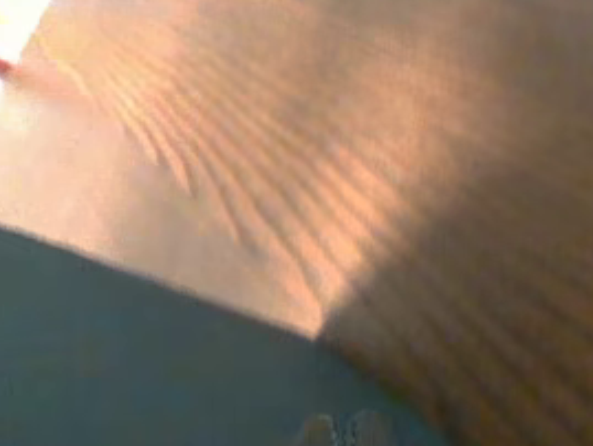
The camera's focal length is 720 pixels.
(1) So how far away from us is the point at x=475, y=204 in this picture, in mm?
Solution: It's 294 mm away.
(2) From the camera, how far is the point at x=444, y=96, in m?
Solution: 0.328 m, roughly.
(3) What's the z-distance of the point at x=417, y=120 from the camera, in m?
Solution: The depth is 0.334 m.
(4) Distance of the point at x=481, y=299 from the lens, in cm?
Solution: Roughly 27.7 cm from the viewpoint.
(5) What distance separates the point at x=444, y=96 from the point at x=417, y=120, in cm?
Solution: Close to 1.7 cm.
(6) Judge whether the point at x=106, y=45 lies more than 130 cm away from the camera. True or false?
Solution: False
